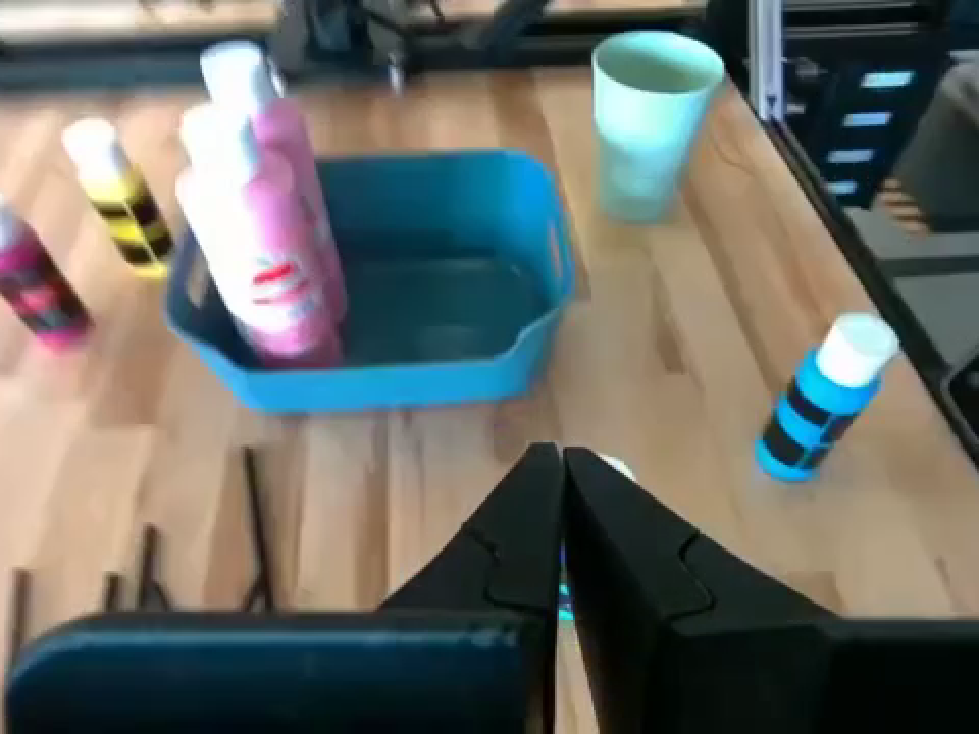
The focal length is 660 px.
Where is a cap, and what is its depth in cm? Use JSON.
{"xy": [857, 347], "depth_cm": 27.8}
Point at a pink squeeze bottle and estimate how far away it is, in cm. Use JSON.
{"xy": [237, 194], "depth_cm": 27.1}
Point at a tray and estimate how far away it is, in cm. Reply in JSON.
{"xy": [445, 217], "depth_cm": 42.5}
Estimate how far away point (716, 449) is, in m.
0.362
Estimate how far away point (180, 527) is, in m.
0.331
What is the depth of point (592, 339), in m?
0.411
